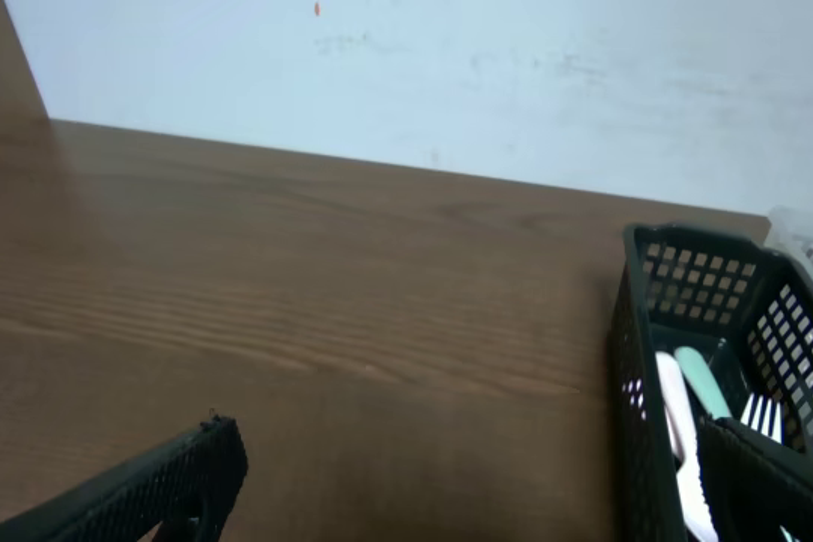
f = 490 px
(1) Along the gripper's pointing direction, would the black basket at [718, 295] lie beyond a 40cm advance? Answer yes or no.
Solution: No.
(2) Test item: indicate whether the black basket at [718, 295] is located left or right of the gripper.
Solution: Right.
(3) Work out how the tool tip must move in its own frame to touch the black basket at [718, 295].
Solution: Right: 19.7cm, then down: 11.1cm, then forward: 26.2cm.
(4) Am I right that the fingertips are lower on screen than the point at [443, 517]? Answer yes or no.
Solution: No.
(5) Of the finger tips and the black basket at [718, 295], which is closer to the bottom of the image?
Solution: The finger tips.
